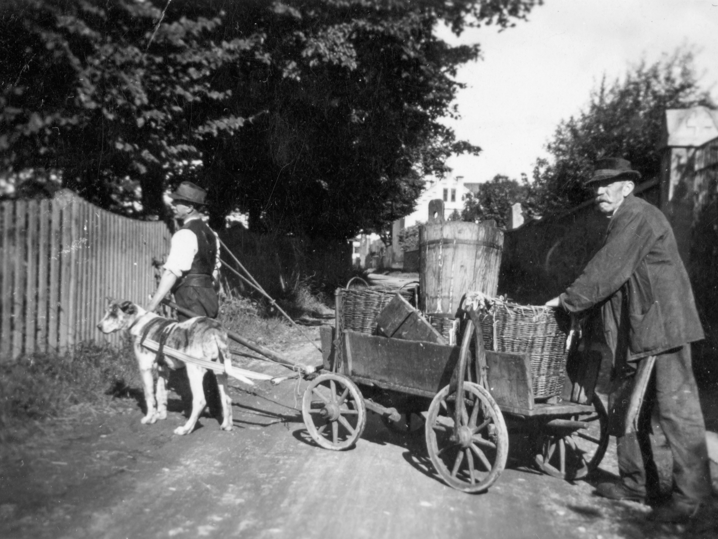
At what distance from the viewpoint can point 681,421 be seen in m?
3.65

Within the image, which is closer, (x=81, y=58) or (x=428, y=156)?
(x=81, y=58)

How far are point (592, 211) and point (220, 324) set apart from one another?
22.5ft

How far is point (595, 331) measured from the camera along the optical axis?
13.6 feet

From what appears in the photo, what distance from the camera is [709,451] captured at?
481 cm

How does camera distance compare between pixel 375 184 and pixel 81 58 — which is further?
pixel 375 184

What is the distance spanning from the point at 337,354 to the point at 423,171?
16.5m

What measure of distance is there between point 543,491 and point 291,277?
12.6m

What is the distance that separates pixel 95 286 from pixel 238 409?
2587 mm

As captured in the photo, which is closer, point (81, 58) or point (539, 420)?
point (539, 420)

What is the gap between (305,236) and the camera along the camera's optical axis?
1799cm

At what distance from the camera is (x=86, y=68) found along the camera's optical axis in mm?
6202

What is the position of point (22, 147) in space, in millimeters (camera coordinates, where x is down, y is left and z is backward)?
(-1250, 3457, -6120)

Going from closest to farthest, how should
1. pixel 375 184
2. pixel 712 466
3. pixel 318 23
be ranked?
1. pixel 712 466
2. pixel 318 23
3. pixel 375 184

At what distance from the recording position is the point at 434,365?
13.8 ft

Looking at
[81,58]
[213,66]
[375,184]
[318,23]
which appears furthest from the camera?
[375,184]

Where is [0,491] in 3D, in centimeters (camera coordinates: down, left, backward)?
(136, 220, -366)

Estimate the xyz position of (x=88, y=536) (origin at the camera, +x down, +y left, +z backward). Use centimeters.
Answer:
(141, 143, -313)

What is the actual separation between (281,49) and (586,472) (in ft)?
24.2

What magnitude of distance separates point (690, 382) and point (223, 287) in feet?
31.9

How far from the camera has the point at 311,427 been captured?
4868mm

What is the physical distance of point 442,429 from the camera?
4192mm

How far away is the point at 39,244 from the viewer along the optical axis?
6039 mm
